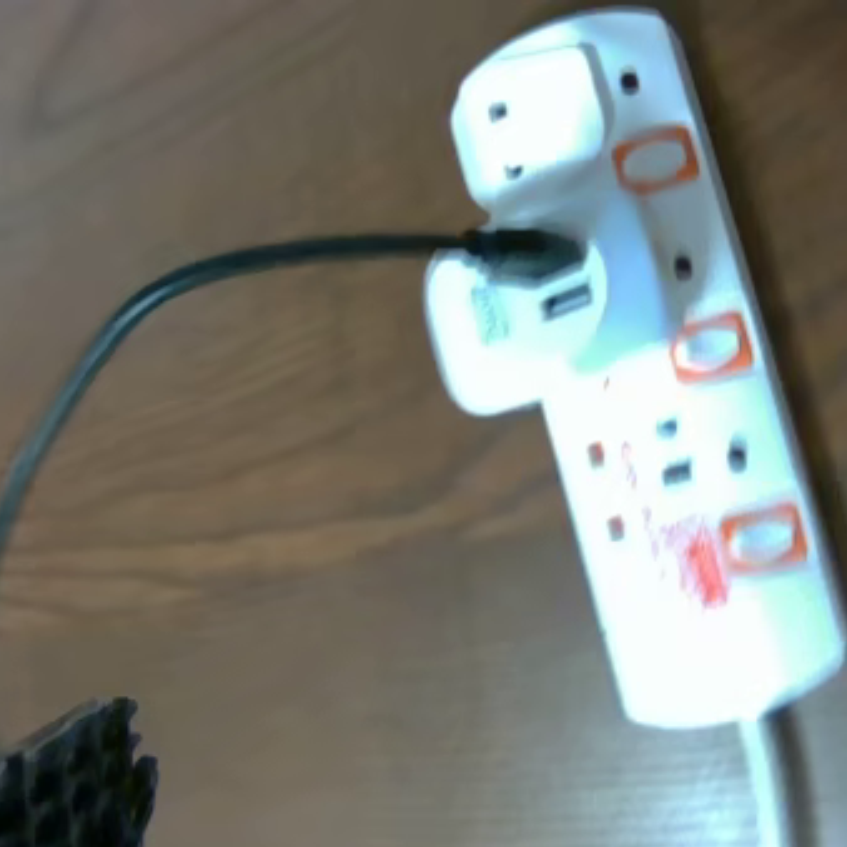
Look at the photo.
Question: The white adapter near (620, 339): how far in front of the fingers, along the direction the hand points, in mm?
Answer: Close to 126 millimeters.

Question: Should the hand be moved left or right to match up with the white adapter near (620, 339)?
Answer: My answer: right.

